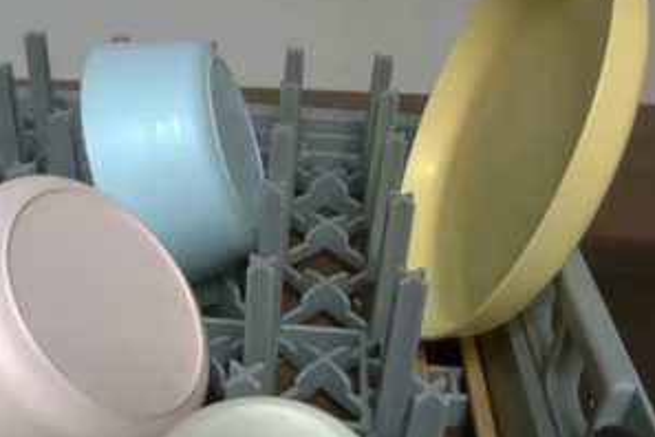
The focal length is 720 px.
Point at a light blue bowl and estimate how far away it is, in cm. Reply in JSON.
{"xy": [170, 135], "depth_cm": 28.6}
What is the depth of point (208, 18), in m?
0.592
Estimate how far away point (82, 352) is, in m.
0.203
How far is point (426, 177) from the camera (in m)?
0.366
